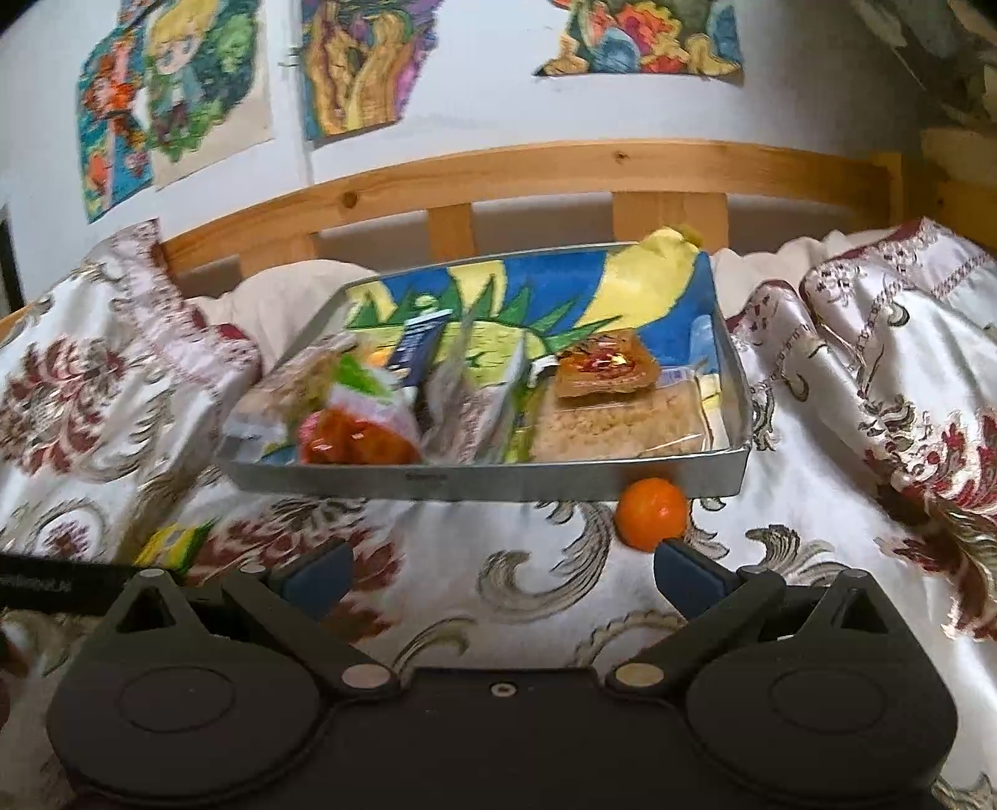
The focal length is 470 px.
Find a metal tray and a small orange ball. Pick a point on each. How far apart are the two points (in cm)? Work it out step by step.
Metal tray: pixel (711, 473), depth ~ 20.7 cm
Small orange ball: pixel (652, 510), depth ~ 19.9 cm
Gap in the image plane ~ 3.6 cm
Depth gap = 20.7 - 19.9 = 0.8 cm
Total distance = sqrt(gap in the image plane**2 + depth gap**2) = sqrt(3.6**2 + 0.8**2) = 3.7 cm
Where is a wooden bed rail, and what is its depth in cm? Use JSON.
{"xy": [659, 181], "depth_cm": 38.5}
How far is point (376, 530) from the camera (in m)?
0.249
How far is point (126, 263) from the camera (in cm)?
40.6
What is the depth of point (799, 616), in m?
0.074
